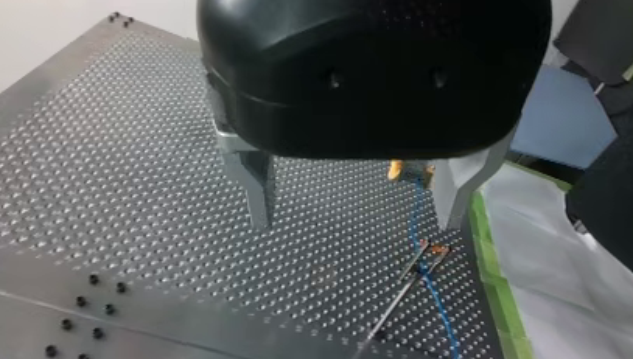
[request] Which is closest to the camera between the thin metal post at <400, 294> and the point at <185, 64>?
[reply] It looks like the thin metal post at <400, 294> is nearer.
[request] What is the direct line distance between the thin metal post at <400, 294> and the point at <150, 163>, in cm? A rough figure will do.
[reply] ~40 cm
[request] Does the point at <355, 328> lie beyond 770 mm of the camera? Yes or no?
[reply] No
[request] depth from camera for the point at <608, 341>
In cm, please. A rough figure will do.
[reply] Roughly 76 cm from the viewpoint.
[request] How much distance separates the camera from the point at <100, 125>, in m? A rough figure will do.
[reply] Roughly 0.73 m.
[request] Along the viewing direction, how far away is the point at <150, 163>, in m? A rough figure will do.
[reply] Roughly 0.70 m from the viewpoint.
